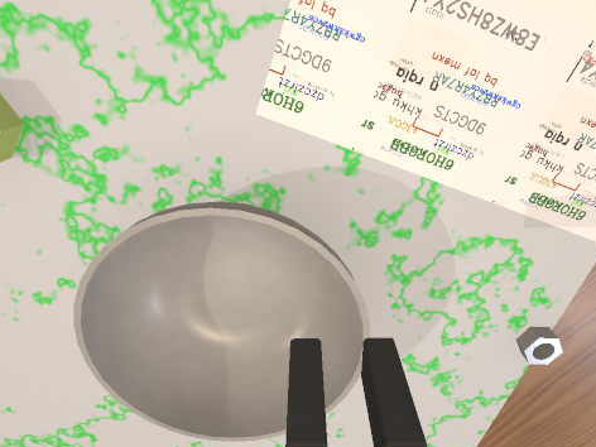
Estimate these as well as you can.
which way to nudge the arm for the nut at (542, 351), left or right right
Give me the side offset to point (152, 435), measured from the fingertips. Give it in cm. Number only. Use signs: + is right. -11.3
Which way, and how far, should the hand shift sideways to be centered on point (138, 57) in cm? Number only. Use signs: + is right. -8.0
